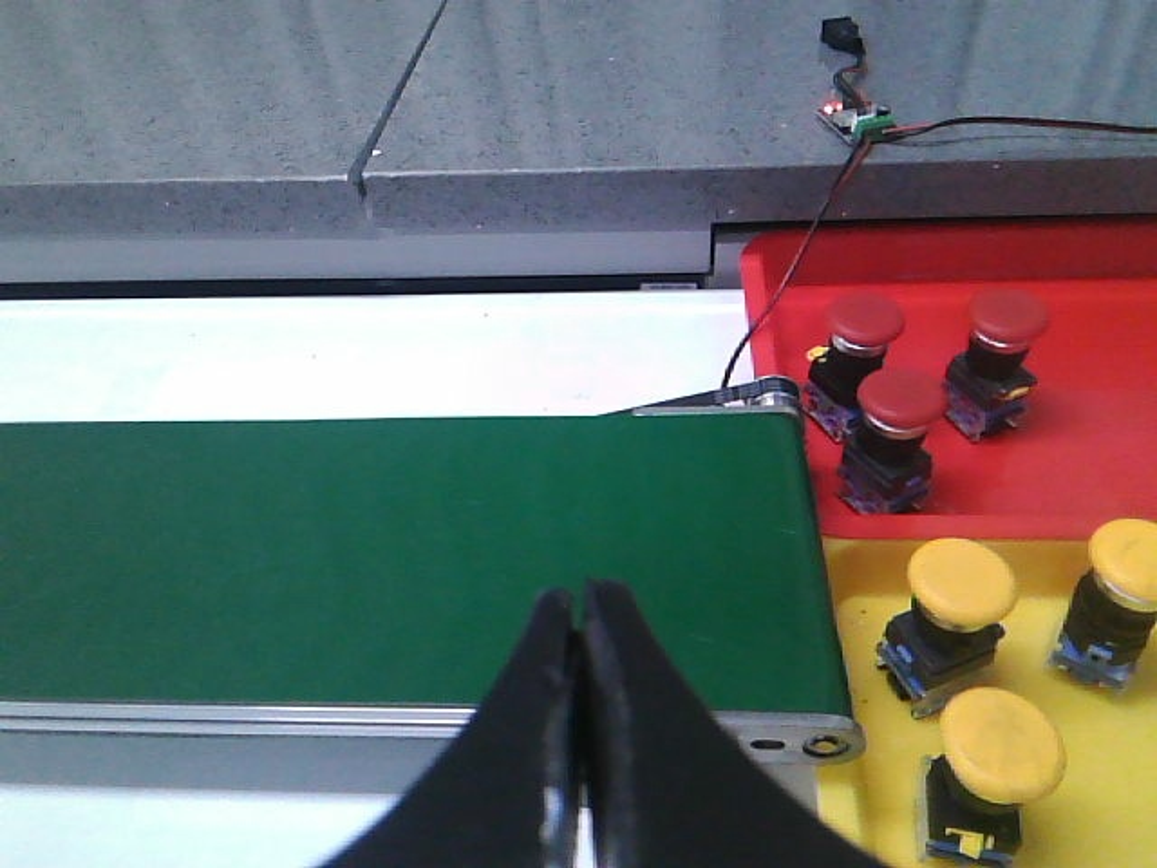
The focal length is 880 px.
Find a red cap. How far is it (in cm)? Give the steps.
Pixel: (865, 317)
Endpoints: (828, 319), (903, 319)
Size in pixels = 903 - 828 = 75 px
Real size ≈ 3.6 cm
Depth = focal length × real size / size in pixels = 880 × 3.6 / 75 = 42.2 cm
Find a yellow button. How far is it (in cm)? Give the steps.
Pixel: (1002, 745)
Endpoints: (948, 762), (1054, 727)
Size in pixels = √((1054 - 948)² + (762 - 727)²) = 112 px
Real size ≈ 3.6 cm
Depth = focal length × real size / size in pixels = 880 × 3.6 / 112 = 28.3 cm
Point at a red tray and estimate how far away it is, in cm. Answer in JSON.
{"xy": [1078, 469], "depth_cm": 45.7}
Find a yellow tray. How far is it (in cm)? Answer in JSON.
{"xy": [1098, 821], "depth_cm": 33.5}
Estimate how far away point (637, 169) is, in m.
0.531
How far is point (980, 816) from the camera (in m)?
0.303
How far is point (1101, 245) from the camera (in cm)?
54.6
